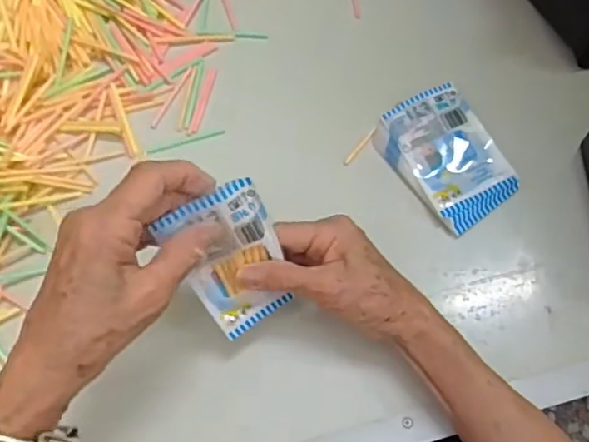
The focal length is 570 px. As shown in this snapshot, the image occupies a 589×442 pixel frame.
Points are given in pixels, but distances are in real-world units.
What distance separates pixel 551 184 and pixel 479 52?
0.133m

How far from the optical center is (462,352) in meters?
0.348

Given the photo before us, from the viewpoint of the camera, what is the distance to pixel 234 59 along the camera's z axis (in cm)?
52.7

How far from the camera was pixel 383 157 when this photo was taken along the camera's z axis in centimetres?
46.2

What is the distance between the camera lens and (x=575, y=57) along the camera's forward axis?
0.462 m

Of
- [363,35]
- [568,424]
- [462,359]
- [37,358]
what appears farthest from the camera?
[568,424]

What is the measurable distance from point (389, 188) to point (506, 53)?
161 millimetres

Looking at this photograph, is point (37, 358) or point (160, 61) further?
point (160, 61)

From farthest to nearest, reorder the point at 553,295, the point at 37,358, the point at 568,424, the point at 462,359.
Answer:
the point at 568,424 → the point at 553,295 → the point at 462,359 → the point at 37,358

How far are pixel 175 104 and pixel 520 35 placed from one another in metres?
0.299

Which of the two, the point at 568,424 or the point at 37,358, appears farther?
the point at 568,424

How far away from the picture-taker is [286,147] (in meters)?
0.489

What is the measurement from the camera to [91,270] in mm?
299

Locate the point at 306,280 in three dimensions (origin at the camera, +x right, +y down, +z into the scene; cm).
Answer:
(0.9, 3.8, 36.5)

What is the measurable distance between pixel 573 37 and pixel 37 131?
1.460 feet

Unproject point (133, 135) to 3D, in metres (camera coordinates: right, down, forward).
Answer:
(-0.126, -0.068, 0.506)

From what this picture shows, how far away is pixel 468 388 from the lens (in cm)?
34.4

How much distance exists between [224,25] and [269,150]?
0.423 ft

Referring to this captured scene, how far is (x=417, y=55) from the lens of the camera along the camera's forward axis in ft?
1.648

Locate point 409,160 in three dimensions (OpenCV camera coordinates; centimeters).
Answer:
(9.3, -4.8, 45.1)

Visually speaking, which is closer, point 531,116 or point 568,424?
point 531,116

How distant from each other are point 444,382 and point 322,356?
103mm

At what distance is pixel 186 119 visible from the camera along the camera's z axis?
0.510 m
